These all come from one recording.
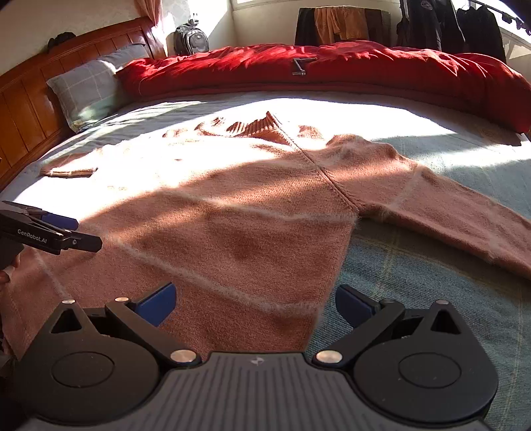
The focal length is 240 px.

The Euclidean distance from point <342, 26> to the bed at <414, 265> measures 1.712 m.
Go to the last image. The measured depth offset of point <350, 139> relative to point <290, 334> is 0.169 m.
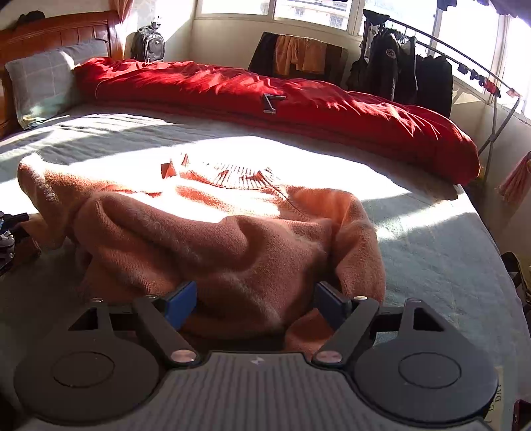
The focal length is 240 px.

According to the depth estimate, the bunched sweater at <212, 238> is 0.205 m from the camera.
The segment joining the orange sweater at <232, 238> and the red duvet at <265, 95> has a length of 0.678 m.
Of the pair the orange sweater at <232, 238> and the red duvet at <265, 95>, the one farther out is the red duvet.
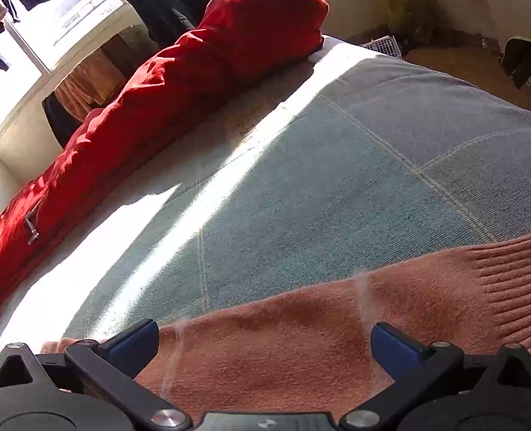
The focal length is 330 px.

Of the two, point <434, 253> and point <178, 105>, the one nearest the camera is point <434, 253>.
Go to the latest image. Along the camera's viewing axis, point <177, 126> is 0.564 m out.
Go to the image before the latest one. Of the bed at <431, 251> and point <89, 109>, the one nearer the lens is the bed at <431, 251>.
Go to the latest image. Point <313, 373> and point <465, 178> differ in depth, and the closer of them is point <313, 373>.
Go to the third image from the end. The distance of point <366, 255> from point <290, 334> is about 0.093 m.
